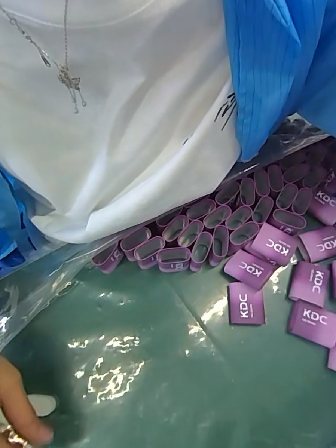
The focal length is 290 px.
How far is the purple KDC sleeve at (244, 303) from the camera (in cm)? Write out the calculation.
Endpoints: (241, 282), (241, 325)
Physical size ≈ 4.6 cm
Apparent size = 325 − 282 = 43 px
Distance = focal length × physical size / apparent size = 290 × 4.6 / 43 = 31.0 cm
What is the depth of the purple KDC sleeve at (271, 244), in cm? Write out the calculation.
Endpoints: (256, 235), (293, 255)
Physical size ≈ 4.5 cm
Apparent size = √((293 − 256)² + (255 − 235)²) = 42 px
Distance = focal length × physical size / apparent size = 290 × 4.5 / 42 = 31.1 cm
